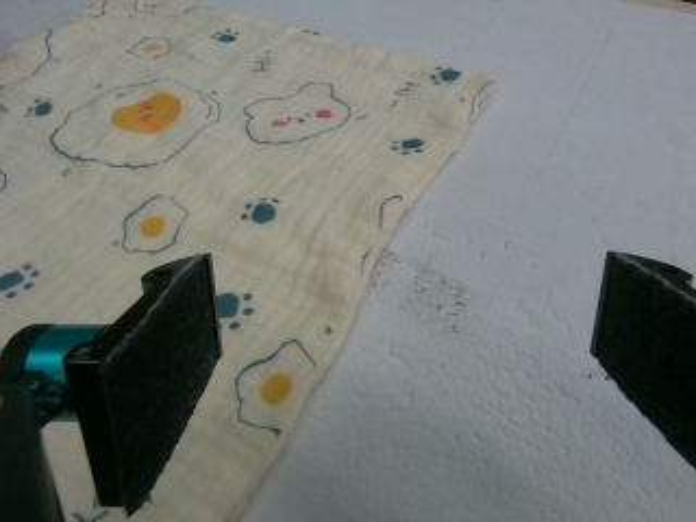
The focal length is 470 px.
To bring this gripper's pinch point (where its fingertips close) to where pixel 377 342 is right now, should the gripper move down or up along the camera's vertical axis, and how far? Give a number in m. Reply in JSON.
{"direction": "down", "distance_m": 0.020}

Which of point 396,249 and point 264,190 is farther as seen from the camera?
point 264,190

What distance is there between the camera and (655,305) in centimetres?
7.9

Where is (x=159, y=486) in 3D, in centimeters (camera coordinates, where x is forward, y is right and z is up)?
(12.9, -5.1, -6.1)

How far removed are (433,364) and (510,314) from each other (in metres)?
0.03

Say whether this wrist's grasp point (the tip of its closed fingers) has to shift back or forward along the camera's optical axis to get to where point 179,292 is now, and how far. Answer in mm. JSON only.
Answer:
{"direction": "back", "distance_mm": 24}

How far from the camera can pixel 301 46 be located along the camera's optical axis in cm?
29.2

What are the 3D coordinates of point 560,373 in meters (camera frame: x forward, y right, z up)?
(0.145, 0.066, -0.035)

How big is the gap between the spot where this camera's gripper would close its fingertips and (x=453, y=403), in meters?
0.05

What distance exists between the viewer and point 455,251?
0.586 ft

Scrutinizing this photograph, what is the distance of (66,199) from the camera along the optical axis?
0.683ft

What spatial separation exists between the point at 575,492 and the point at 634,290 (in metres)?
0.07

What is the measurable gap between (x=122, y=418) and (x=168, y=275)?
0.03 metres

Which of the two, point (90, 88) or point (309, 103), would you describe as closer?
point (309, 103)

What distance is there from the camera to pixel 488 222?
18.7 centimetres

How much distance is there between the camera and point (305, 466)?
130mm

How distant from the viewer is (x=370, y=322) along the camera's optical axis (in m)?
0.16

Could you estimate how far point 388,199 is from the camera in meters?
0.20

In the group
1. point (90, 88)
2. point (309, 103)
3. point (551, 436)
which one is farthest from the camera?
point (90, 88)

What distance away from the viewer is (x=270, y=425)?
0.14 m

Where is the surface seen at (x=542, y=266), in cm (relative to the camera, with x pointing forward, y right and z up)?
(17.2, 7.2, -0.2)

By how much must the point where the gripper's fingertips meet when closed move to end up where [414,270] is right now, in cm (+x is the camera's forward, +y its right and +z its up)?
(6.1, 1.4, 0.3)

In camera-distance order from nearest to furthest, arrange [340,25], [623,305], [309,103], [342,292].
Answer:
[623,305], [342,292], [309,103], [340,25]

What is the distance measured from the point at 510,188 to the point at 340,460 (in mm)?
132

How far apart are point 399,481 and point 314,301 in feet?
0.21

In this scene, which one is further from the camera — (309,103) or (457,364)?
(309,103)

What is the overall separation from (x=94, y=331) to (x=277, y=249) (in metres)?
0.11
